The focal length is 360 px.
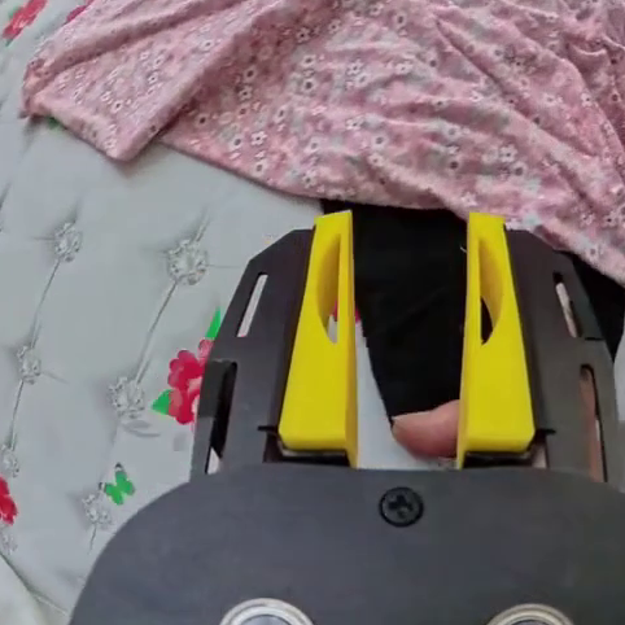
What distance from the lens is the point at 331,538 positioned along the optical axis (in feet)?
0.163

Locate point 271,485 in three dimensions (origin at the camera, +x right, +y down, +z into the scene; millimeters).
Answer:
(-7, 28, 57)

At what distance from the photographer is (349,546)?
0.159ft

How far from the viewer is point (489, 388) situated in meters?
0.066

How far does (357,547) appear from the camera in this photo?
48mm

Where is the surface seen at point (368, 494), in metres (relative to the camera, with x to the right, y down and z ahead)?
(0.007, 0.028, 0.053)

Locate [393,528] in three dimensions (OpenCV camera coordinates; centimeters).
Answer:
(1.0, 3.2, 4.9)

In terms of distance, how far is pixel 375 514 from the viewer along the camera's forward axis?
0.051 metres

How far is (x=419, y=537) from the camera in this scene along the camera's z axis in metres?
0.047

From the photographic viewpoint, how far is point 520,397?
6.3 centimetres

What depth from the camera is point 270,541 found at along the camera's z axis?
0.166 ft

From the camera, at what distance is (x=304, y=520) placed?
0.171ft

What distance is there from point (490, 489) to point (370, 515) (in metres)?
0.018
